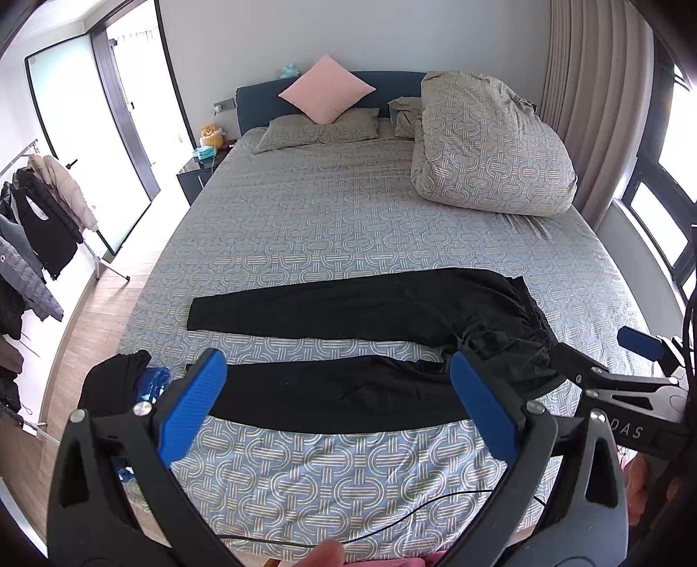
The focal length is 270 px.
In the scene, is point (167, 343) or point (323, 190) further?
point (323, 190)

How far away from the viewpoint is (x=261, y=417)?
1.618 ft

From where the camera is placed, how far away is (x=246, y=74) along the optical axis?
1571mm

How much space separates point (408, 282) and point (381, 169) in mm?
680

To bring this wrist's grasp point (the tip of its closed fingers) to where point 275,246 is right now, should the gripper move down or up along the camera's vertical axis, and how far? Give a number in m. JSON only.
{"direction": "up", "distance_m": 0.138}

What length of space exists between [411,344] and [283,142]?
1.33 m

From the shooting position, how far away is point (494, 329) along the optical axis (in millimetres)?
558

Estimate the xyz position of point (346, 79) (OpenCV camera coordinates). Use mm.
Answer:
(52, -1272, 1363)

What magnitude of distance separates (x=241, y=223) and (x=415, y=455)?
910mm

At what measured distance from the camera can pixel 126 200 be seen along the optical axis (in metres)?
2.64

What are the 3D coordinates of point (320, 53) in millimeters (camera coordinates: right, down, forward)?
(-128, -1642, 1437)

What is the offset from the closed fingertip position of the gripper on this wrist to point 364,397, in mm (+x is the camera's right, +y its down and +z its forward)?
(53, 204, 371)

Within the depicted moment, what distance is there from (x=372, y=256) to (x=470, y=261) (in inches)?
11.78

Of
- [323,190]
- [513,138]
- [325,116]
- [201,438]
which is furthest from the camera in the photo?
[325,116]

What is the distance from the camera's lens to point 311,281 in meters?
0.73

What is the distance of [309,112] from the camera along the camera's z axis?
4.739 ft

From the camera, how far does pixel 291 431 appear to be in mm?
468

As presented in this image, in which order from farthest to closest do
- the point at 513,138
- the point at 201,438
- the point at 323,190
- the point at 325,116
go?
the point at 325,116
the point at 323,190
the point at 513,138
the point at 201,438

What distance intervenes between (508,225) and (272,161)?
3.814 ft

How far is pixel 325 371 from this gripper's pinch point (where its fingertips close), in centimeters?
44.5

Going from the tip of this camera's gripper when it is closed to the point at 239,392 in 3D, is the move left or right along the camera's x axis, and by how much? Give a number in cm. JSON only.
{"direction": "left", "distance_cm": 22.0}

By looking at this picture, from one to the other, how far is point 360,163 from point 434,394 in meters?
1.05

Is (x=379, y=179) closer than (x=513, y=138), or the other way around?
(x=513, y=138)

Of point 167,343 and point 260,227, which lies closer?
point 167,343

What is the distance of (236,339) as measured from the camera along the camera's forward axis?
24.23 inches

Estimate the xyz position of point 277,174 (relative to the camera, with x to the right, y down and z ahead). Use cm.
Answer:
(-28.8, -49.1, 117.6)

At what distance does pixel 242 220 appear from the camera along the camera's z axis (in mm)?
953
